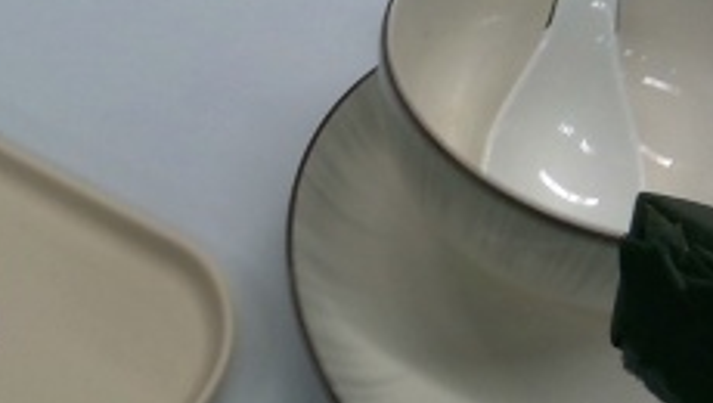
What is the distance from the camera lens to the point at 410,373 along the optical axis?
18.8cm

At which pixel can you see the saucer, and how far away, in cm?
(423, 379), 18.8 cm

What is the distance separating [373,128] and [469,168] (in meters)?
0.08

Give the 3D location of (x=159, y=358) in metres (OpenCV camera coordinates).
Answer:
(-0.057, 0.045, 0.188)

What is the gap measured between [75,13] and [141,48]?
0.127ft

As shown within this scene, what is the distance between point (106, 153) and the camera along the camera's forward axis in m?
0.23

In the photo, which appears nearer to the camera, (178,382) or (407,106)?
(407,106)

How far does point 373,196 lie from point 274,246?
36 millimetres

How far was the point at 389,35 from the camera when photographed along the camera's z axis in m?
0.17

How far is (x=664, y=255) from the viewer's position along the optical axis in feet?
0.29

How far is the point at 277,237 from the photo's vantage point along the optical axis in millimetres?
220

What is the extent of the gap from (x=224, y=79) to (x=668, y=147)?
151 millimetres

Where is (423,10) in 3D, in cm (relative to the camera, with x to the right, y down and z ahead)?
(1.7, -5.2, 18.8)

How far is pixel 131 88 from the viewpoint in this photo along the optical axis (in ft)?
0.83

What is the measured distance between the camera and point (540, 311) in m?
0.20

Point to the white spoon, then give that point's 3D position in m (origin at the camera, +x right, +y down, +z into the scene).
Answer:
(578,72), at (0.062, -0.037, 0.204)

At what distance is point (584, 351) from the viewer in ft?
0.66

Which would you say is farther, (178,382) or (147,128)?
(147,128)

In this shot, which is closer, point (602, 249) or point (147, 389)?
point (602, 249)
